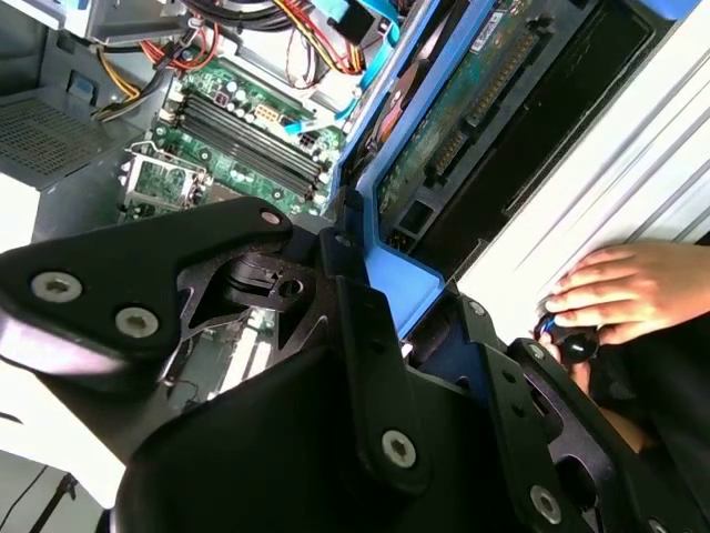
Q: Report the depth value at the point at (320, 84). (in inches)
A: 14.7 inches
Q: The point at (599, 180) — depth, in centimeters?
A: 42.0 centimeters
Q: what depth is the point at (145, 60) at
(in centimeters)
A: 37.4 centimeters
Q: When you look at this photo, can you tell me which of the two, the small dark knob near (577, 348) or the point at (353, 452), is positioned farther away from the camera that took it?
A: the small dark knob near (577, 348)
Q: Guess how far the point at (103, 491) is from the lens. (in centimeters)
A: 6.5 centimeters
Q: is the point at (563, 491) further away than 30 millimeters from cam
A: yes
